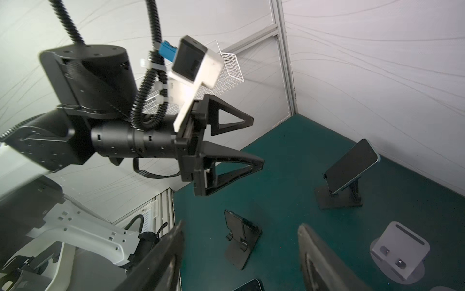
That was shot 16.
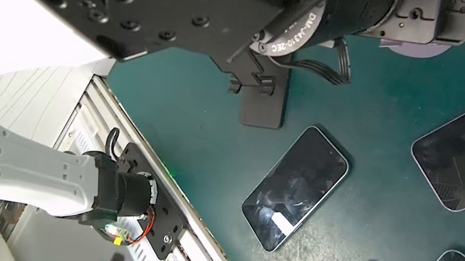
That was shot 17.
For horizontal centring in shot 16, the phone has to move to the left.
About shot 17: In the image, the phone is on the right.
